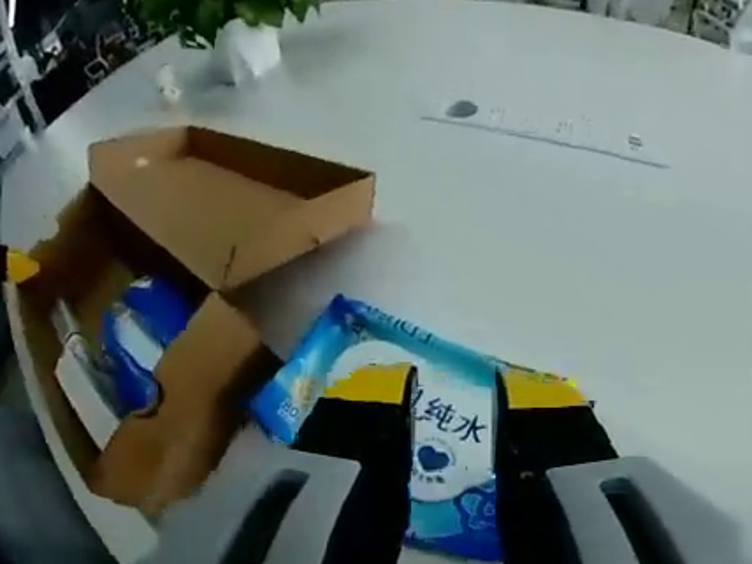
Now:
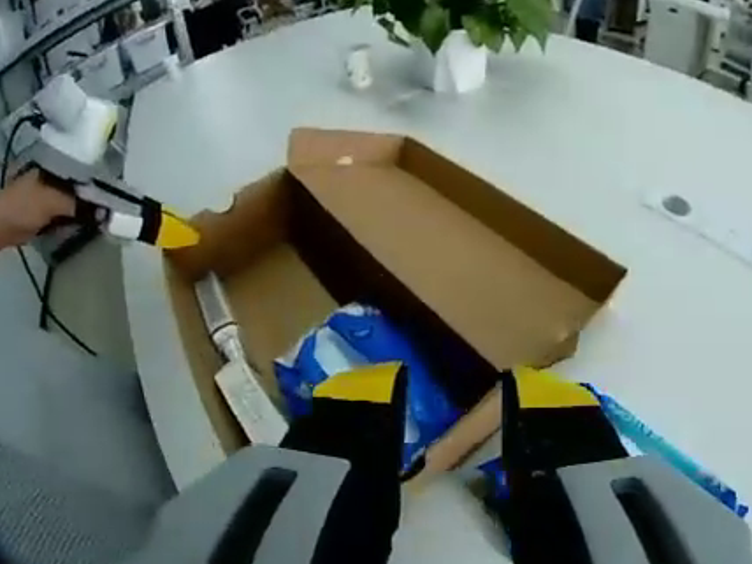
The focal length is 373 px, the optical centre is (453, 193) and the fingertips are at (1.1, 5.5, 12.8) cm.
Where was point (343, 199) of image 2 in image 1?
[131, 194]
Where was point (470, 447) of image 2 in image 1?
[233, 372]
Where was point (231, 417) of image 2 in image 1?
[74, 416]
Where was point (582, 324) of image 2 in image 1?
[320, 235]
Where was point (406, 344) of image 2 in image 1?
[179, 297]
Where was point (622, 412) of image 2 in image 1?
[377, 315]
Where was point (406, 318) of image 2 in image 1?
[178, 277]
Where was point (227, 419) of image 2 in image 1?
[73, 420]
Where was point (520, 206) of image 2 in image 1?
[279, 150]
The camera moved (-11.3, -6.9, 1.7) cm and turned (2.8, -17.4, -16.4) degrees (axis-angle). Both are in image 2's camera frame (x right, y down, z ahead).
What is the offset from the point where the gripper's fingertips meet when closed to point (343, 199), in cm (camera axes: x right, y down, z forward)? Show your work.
Match in image 1: (131, 194)
Lens distortion: too large to triangulate
Depth by eye ≈ 32.0 cm
Right of the camera ≈ -9.8 cm
Down from the camera ≈ 0.6 cm
From the fingertips = (right, down, depth) − fingertips = (-9.8, 0.6, 32.0) − (1.1, 5.5, 12.8) = (-10.9, -4.9, 19.2) cm
Between the fingers? no
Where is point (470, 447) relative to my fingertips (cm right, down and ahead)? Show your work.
Match in image 1: (233, 372)
Lens distortion: too large to triangulate
Depth by eye ≈ 19.4 cm
Right of the camera ≈ 1.0 cm
Down from the camera ≈ 15.9 cm
From the fingertips = (right, down, depth) − fingertips = (1.0, 15.9, 19.4) − (1.1, 5.5, 12.8) = (-0.1, 10.4, 6.6) cm
Between the fingers? no
